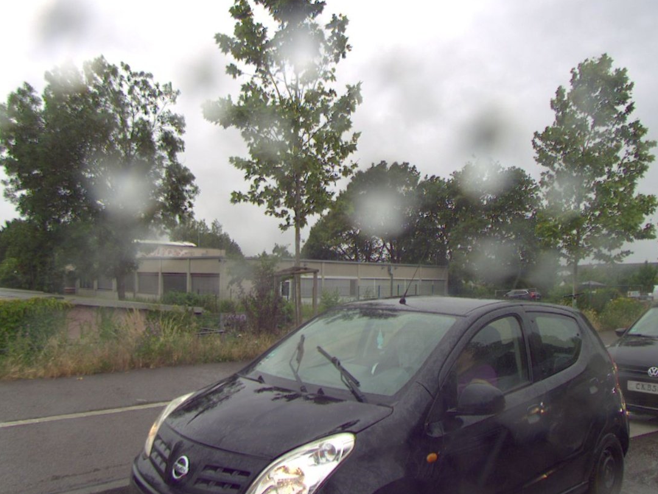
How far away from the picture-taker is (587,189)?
2187 centimetres

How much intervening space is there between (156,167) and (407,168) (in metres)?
44.0

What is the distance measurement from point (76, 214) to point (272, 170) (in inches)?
948

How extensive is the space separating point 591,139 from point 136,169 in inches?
964

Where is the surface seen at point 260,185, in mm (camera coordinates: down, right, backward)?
(-1195, -1394, -12238)

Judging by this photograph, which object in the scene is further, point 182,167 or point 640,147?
point 182,167

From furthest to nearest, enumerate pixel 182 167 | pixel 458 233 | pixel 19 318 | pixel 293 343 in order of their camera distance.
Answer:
pixel 458 233 > pixel 182 167 > pixel 19 318 > pixel 293 343

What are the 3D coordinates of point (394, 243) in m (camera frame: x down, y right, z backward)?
(-0.32, 8.46, -80.82)

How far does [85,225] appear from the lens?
30652mm

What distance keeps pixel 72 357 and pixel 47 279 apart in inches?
2043

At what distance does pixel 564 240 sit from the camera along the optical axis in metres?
22.2

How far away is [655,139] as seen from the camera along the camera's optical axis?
797 inches

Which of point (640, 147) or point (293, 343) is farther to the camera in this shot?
point (640, 147)

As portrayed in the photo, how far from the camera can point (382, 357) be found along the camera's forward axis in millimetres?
4596

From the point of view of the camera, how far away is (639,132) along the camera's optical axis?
20.6 m

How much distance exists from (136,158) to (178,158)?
2.86 metres

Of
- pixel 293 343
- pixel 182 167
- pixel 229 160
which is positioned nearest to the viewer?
pixel 293 343

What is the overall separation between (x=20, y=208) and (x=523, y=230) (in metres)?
49.1

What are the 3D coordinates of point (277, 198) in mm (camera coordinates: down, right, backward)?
(-1075, -1207, -14056)

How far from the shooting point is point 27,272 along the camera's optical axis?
4986 cm

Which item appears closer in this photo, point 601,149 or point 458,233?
point 601,149

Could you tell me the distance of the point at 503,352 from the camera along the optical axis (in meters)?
3.88

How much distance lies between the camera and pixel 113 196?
107 feet
